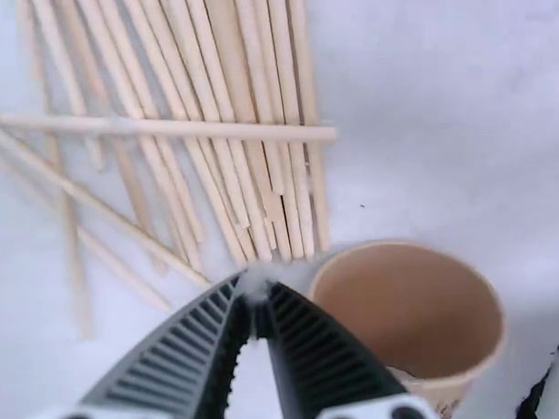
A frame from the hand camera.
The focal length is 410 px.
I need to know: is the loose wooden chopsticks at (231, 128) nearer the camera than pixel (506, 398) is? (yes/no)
Yes.
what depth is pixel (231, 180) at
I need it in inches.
7 inches.
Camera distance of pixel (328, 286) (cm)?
19 centimetres.
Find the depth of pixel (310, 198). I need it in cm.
18 centimetres.
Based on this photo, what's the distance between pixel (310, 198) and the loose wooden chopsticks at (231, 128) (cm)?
5 centimetres.
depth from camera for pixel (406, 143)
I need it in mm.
168 millimetres.
